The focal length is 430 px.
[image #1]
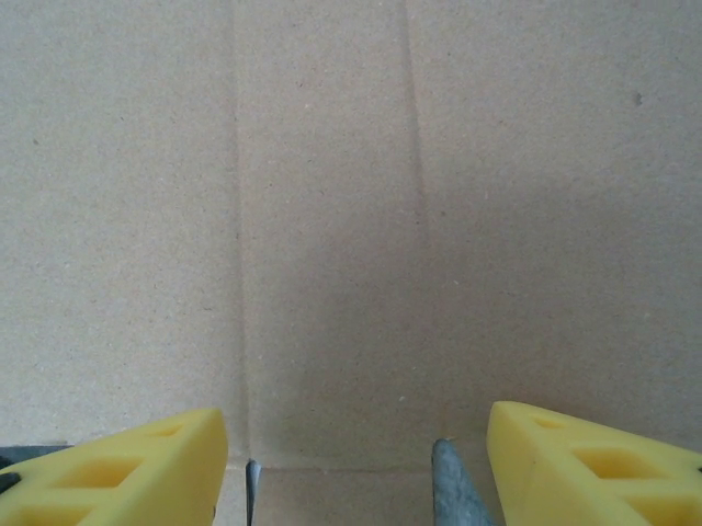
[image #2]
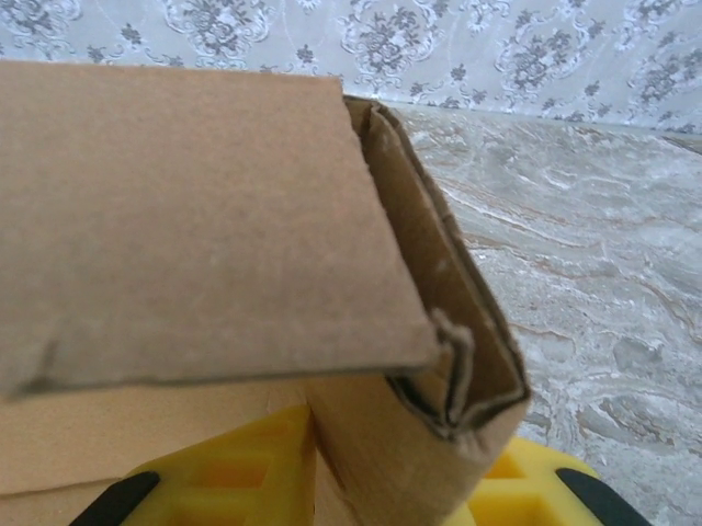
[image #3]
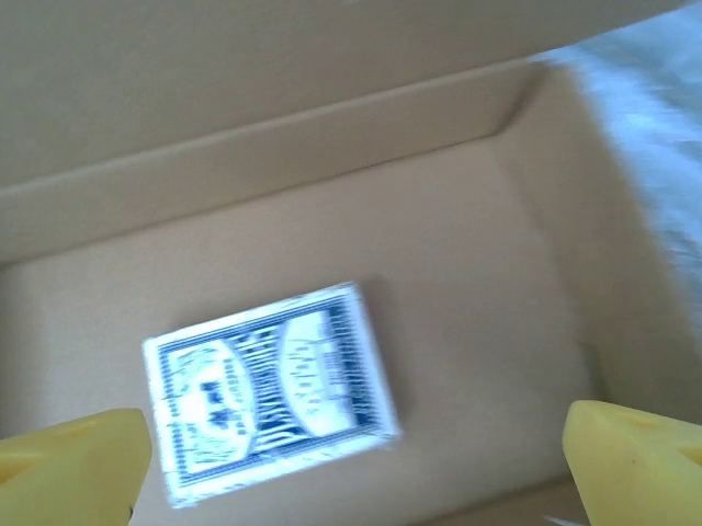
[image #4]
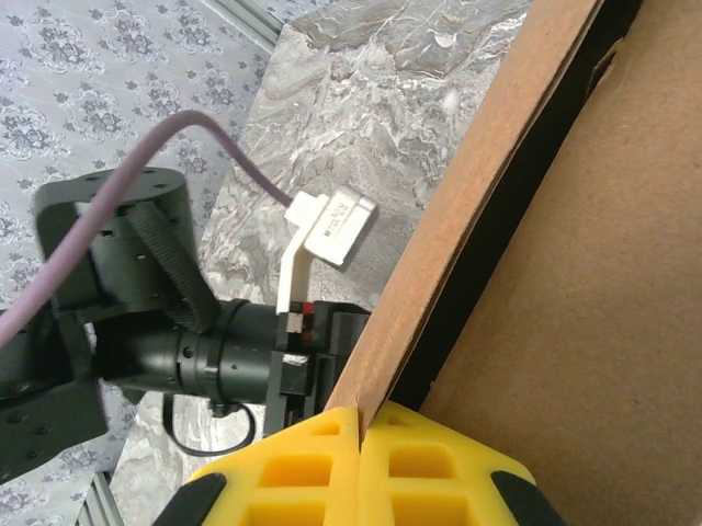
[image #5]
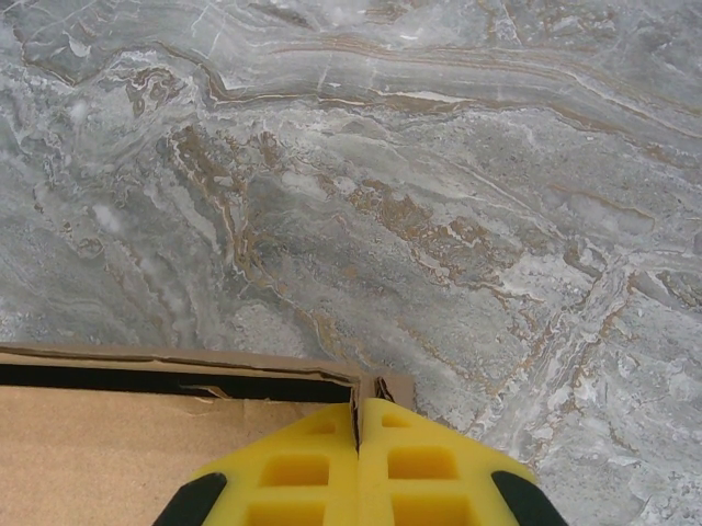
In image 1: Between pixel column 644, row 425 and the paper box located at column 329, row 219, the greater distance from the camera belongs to the paper box located at column 329, row 219.
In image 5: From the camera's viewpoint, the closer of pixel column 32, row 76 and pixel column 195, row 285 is pixel column 195, row 285.
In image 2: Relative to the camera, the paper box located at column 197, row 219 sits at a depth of 5.7 cm.
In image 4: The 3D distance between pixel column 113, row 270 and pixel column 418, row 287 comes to 16.8 cm.
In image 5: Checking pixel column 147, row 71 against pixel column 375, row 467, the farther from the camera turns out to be pixel column 147, row 71.
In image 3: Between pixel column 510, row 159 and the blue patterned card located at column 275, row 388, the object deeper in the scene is pixel column 510, row 159.
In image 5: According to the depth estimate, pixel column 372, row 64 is 33.6 cm from the camera.
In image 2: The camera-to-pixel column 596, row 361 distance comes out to 23.8 cm.
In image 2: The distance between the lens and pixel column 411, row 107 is 31.9 cm.
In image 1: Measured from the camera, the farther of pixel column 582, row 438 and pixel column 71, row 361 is pixel column 71, row 361.
